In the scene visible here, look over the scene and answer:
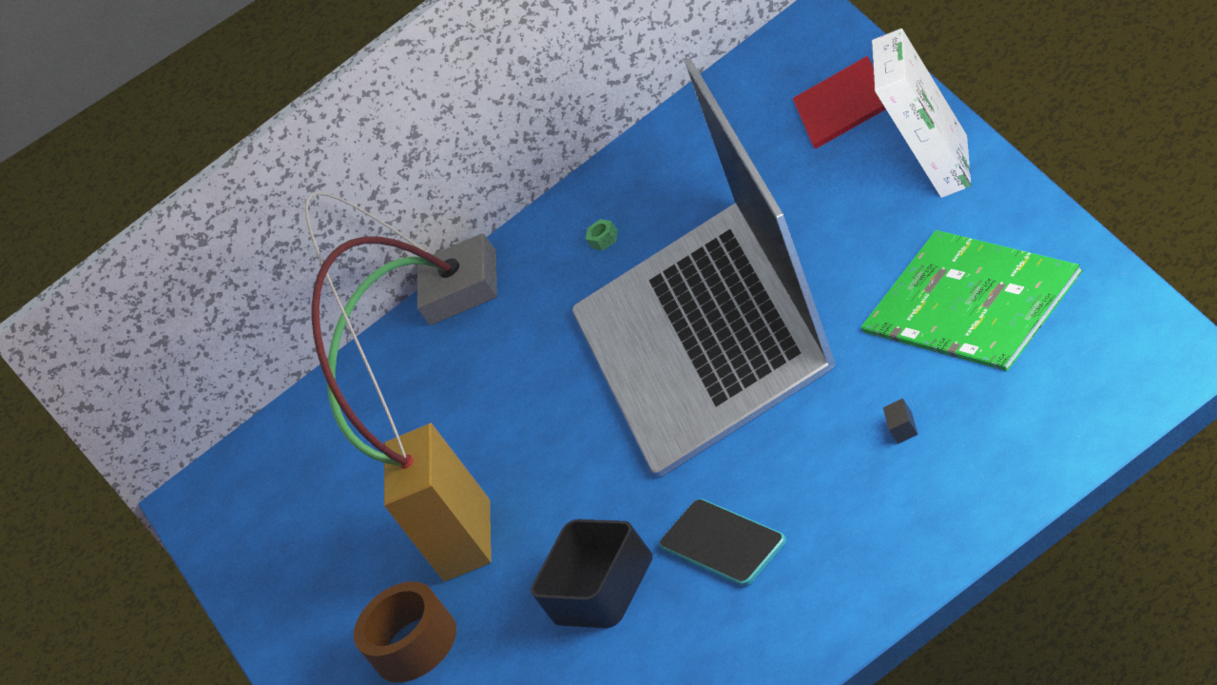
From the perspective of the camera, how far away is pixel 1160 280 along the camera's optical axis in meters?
4.48

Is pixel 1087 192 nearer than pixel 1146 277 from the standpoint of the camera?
No

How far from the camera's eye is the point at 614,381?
478.7 cm

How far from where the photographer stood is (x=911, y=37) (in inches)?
245.32

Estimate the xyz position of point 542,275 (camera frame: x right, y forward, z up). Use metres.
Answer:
(-0.078, 5.006, 0.079)

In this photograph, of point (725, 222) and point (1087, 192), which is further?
point (1087, 192)

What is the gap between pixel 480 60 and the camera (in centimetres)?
499.4

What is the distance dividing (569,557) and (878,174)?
59.5 cm

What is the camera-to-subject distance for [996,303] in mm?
4565

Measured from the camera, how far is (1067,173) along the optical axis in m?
5.85

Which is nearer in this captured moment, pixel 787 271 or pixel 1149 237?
pixel 787 271

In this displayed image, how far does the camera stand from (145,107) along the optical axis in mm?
7117

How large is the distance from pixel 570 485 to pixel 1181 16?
1.62m

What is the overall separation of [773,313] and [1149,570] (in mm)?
786

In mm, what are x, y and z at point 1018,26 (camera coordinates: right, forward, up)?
(591, 6126, 456)

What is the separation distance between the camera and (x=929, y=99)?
15.410 feet

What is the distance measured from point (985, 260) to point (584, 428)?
1.637ft
